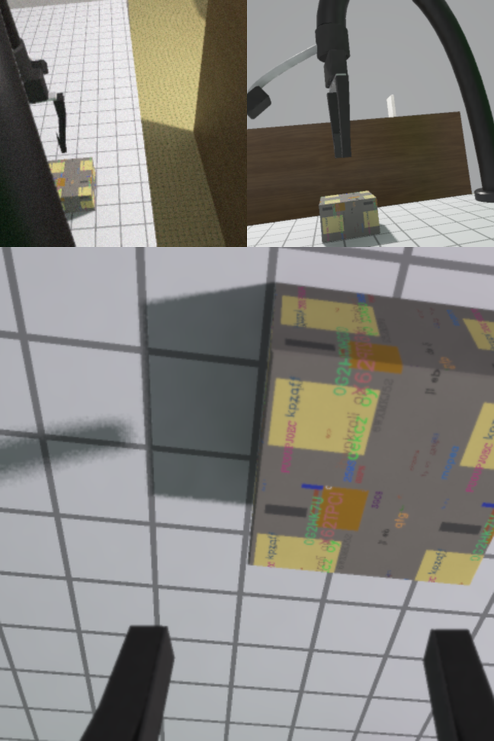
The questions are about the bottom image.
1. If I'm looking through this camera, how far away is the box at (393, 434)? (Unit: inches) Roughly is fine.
7 inches
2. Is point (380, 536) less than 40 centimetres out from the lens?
Yes
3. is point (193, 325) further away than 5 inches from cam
Yes
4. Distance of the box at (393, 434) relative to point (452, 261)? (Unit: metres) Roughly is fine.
0.07 metres
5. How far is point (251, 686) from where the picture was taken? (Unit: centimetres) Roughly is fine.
38 centimetres
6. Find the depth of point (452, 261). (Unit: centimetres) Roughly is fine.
20 centimetres
